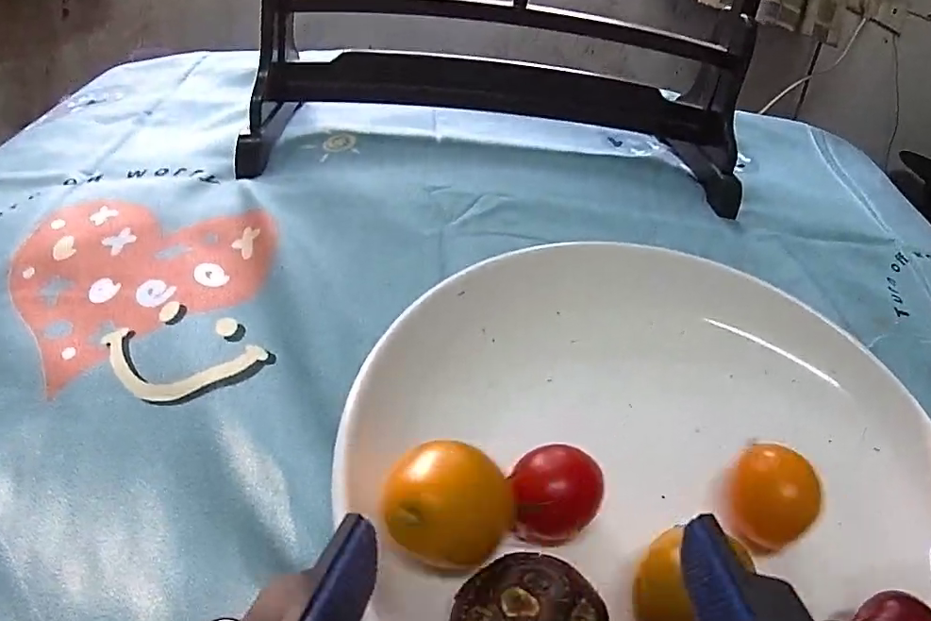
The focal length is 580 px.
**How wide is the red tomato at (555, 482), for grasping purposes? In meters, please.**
approximately 0.028 metres

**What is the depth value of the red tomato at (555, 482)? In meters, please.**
approximately 0.174 metres

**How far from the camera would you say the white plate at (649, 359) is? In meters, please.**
approximately 0.257 metres

